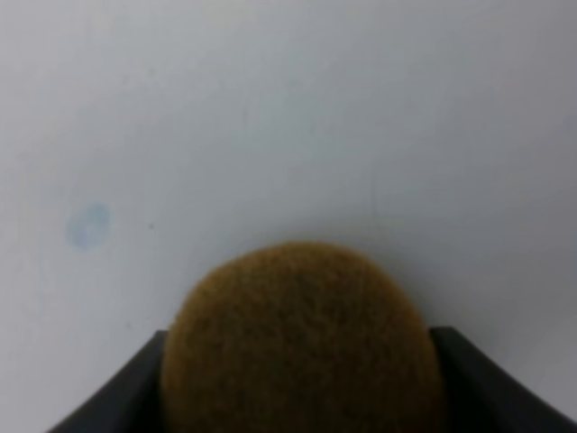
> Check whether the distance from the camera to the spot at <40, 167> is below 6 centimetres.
No
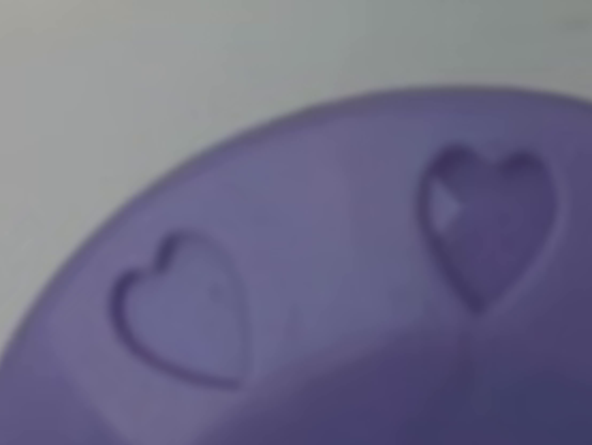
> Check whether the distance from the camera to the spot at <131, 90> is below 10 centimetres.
No
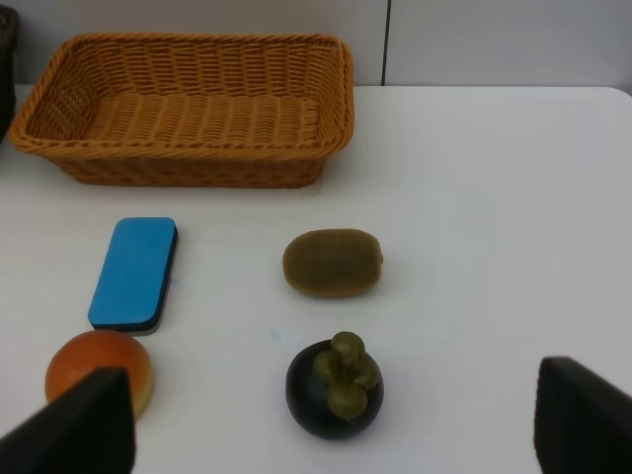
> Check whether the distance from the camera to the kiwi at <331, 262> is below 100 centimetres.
Yes
